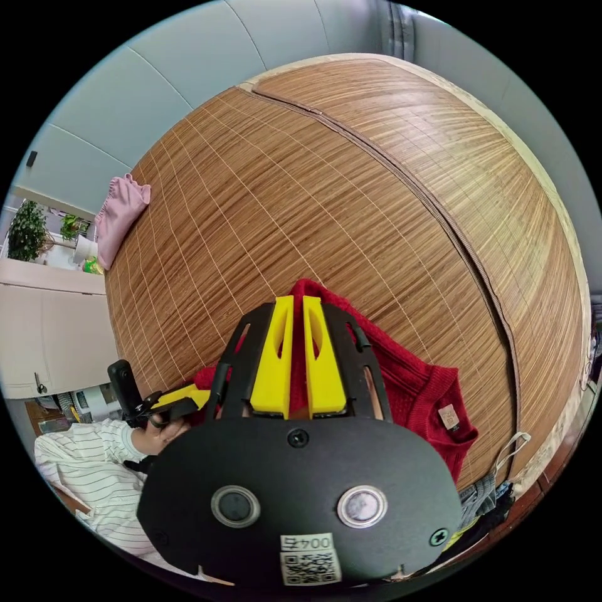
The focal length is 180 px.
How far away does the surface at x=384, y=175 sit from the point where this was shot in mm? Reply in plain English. It's about 213 millimeters away.
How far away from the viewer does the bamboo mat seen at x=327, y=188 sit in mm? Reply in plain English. That's 231 millimeters.
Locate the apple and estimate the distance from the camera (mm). I can't tell, because I don't see any apple.
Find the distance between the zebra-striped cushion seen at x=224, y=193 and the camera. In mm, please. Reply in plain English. No zebra-striped cushion in view, so I can't say.
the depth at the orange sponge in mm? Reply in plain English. I don't see any orange sponge in this image.
